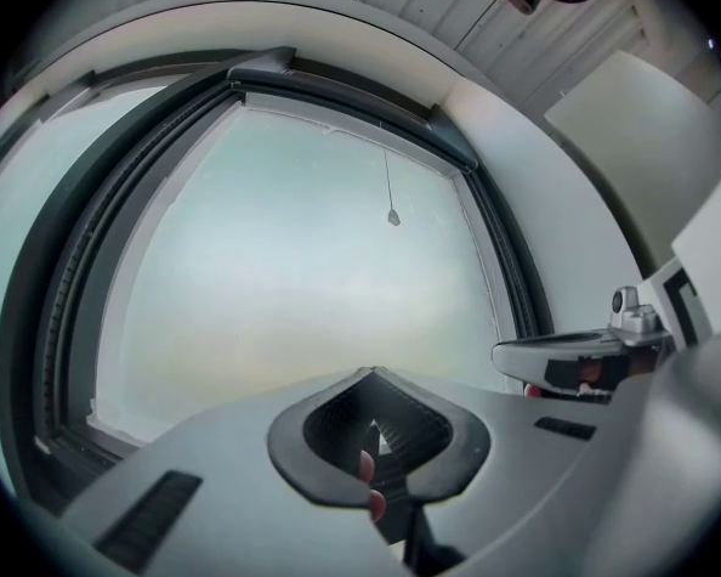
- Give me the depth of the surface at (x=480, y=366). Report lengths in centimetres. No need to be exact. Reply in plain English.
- 32 cm.
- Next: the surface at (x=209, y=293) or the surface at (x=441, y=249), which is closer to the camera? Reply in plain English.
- Closer: the surface at (x=209, y=293)
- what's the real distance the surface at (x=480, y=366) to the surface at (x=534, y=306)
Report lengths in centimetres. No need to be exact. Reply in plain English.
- Close to 21 cm.
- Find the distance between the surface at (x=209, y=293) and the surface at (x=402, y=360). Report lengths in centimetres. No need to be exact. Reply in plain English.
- I'd say 28 cm.
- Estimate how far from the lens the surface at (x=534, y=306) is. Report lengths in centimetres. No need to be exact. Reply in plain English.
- That's 34 cm.
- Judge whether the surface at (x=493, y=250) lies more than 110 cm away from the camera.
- No
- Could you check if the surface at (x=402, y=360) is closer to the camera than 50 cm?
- Yes
